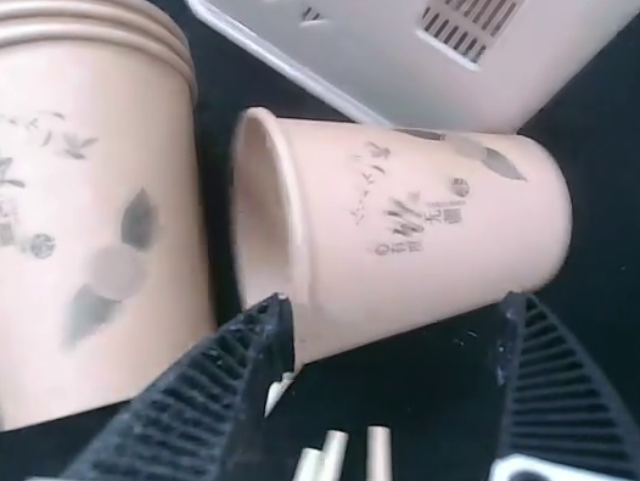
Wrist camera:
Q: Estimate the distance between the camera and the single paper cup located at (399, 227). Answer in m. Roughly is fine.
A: 0.14 m.
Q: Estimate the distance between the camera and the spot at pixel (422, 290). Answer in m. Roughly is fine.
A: 0.14 m.
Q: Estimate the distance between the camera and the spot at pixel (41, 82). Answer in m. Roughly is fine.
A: 0.13 m.
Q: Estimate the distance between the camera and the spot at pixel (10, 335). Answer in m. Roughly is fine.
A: 0.13 m.
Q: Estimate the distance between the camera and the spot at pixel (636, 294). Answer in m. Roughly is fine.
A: 0.21 m.
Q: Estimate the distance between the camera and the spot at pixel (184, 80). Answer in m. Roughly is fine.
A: 0.16 m.
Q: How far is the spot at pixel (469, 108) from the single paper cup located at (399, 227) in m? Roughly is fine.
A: 0.06 m.
